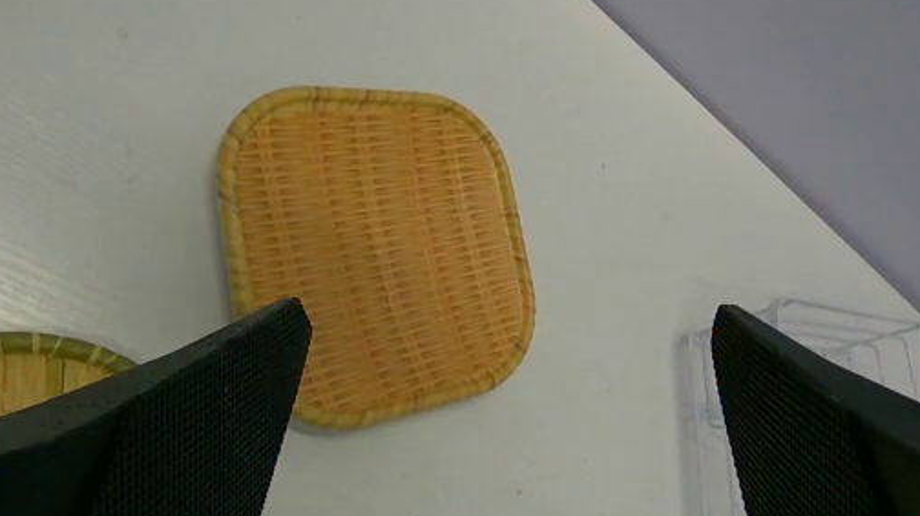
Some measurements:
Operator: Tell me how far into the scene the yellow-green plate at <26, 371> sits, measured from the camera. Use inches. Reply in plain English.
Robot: Approximately 12.2 inches.
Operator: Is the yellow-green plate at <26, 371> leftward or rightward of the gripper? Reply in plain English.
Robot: Left!
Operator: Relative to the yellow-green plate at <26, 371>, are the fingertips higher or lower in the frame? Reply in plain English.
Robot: In the frame, the fingertips appear higher than the yellow-green plate at <26, 371>.
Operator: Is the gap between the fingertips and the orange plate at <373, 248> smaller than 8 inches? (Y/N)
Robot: N
